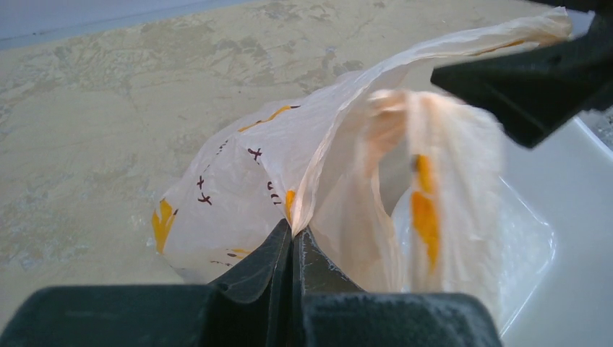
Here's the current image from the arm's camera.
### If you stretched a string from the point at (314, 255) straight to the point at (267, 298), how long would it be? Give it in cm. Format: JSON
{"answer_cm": 3.6}

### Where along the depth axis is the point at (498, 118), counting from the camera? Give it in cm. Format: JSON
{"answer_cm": 20.2}

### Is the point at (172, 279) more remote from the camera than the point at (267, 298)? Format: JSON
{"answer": true}

